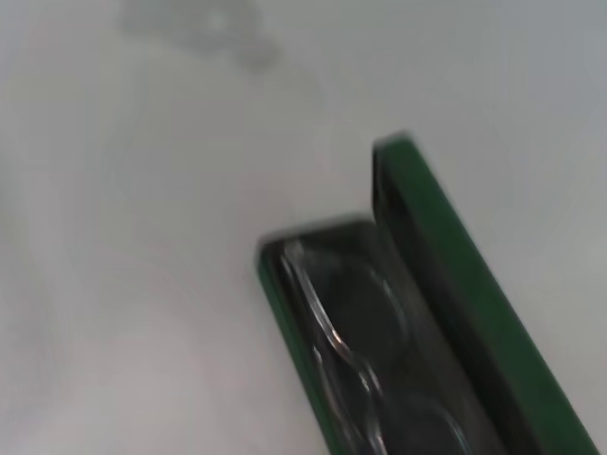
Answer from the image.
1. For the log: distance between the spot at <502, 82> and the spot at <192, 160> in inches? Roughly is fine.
8 inches
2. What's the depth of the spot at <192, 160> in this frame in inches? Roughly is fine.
14 inches
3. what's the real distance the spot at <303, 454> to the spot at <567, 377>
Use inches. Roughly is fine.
5 inches
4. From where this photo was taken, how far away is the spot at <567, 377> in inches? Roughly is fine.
13 inches
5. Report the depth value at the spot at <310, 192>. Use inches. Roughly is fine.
14 inches
